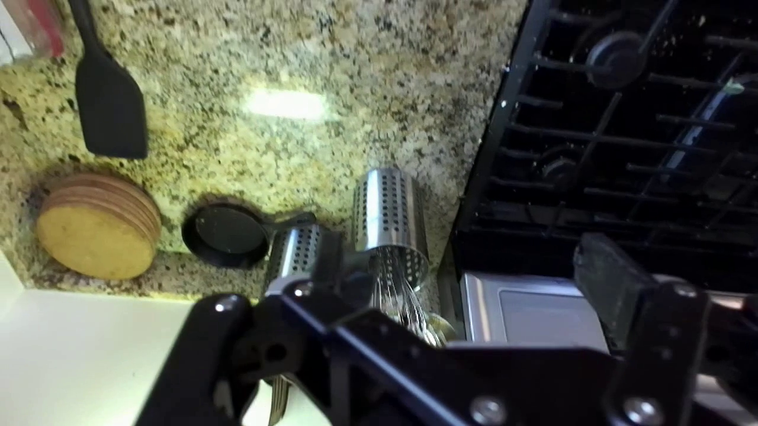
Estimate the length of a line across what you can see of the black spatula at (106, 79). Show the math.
Actual span ≈ 8.2 cm
Edges: (75, 83), (131, 76)
Span in the image = √((131 − 75)² + (83 − 76)²) = 56 px
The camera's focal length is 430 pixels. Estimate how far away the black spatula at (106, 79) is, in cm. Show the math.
Distance = focal length × actual span ÷ span in the image = 430 × 8.2 ÷ 56 = 63.0 cm
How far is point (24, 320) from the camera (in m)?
0.732
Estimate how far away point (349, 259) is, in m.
0.559
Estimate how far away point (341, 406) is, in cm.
10.0
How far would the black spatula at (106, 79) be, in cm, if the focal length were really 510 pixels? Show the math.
Distance = focal length × actual span ÷ span in the image = 510 × 8.2 ÷ 56 = 74.7 cm
